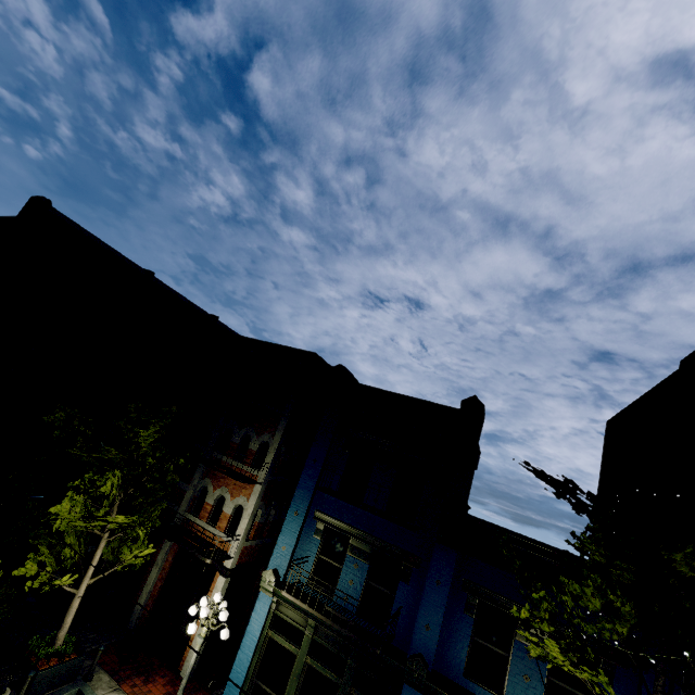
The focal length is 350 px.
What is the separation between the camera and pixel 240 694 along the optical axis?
35.0 feet

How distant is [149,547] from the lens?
1110 cm

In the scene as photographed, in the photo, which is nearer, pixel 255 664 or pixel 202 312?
pixel 255 664

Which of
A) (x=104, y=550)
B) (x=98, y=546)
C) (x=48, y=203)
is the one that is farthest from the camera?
(x=48, y=203)

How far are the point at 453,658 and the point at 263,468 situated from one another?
26.6 ft

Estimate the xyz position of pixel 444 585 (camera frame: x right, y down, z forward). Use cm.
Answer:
(276, 677, 988)

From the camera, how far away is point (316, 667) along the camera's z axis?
10305 mm

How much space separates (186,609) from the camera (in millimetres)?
12734

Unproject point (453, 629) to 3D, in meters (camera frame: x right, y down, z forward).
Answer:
(2.93, 7.81, 9.62)

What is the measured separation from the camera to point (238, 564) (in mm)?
13133

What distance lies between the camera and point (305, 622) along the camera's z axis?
35.7 feet

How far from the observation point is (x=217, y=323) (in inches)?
883

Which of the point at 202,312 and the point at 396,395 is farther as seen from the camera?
the point at 202,312

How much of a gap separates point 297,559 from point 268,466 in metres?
3.61

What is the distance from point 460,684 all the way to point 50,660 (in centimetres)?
1118

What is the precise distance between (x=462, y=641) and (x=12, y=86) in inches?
4846

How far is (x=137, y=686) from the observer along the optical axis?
10.6m

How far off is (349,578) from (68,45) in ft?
398

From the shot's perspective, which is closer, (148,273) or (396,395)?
(396,395)

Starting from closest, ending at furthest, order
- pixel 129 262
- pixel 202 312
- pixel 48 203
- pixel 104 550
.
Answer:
1. pixel 104 550
2. pixel 48 203
3. pixel 129 262
4. pixel 202 312

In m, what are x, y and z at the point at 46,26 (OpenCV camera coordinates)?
(-66.01, -70.30, 76.12)

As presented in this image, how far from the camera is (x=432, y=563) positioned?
10188 millimetres

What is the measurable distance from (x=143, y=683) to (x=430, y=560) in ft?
31.9
